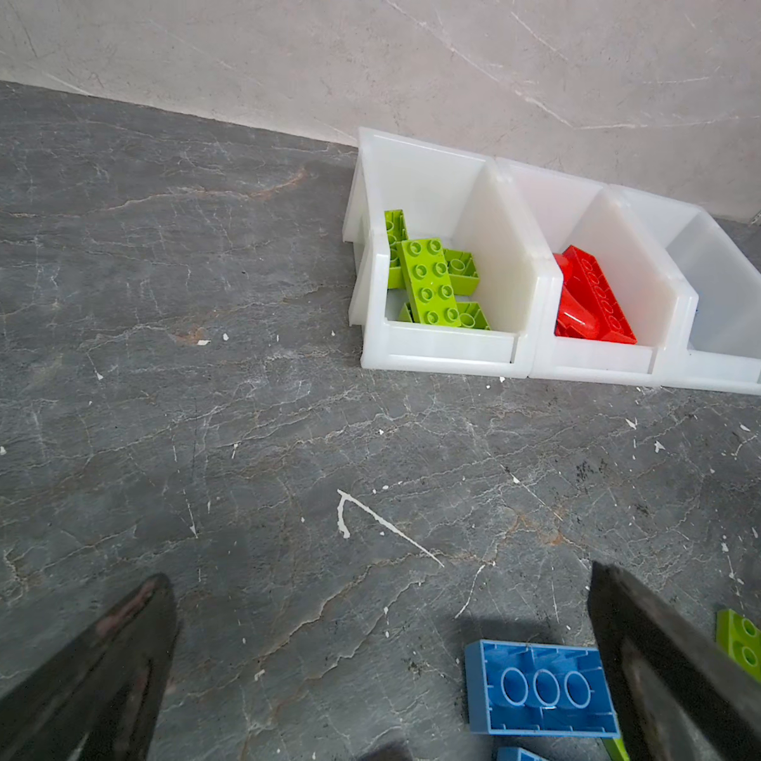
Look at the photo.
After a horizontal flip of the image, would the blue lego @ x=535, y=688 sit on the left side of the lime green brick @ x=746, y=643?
No.
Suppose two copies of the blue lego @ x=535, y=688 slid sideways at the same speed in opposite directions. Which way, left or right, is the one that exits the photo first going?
Right.
